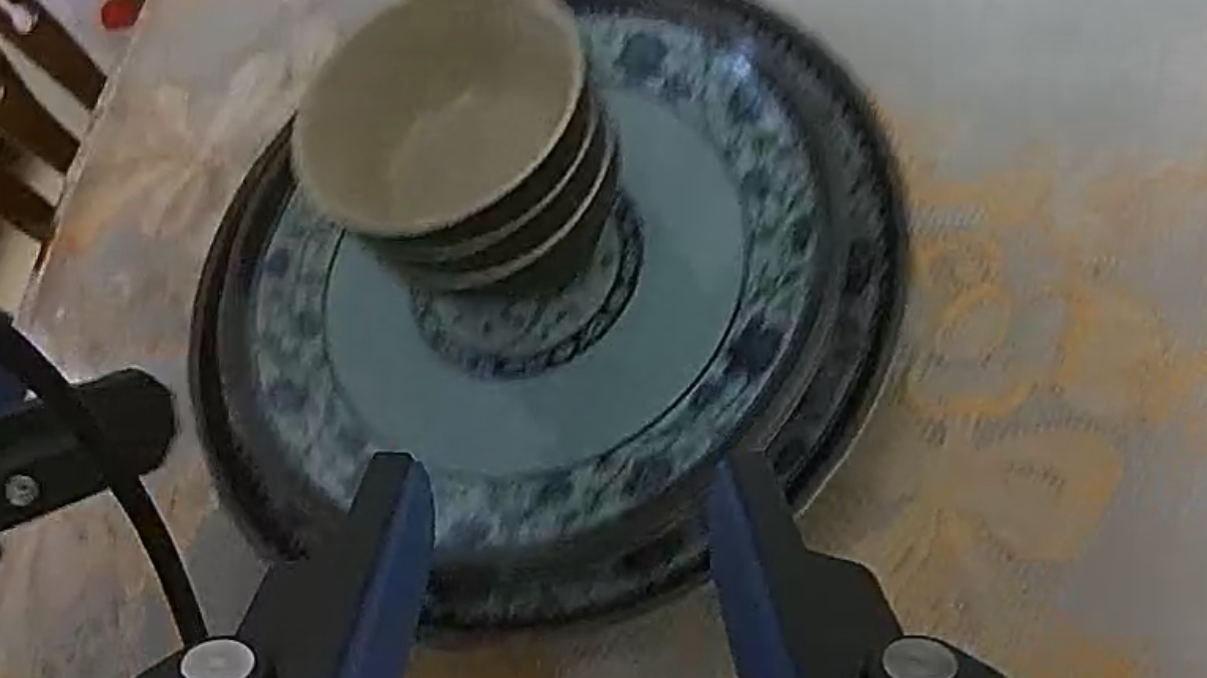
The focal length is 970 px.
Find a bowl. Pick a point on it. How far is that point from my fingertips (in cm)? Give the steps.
Where the fingertips would meet: at (584, 498), depth: about 12.9 cm
Bowl: at (447, 115), depth: about 19.9 cm
Ahead = object depth - fingertip depth = 19.9 - 12.9 = 7.0 cm
Right of the fingertips: about -2.8 cm
Down from the fingertips: about -6.0 cm
Straight-line distance = sqrt(ahead^2 + right^2 + down^2) = sqrt(7.0^2 + (-2.8)^2 + (-6.0)^2) = 9.6 cm
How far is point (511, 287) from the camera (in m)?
0.195
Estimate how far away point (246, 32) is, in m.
0.330
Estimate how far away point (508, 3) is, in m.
0.190
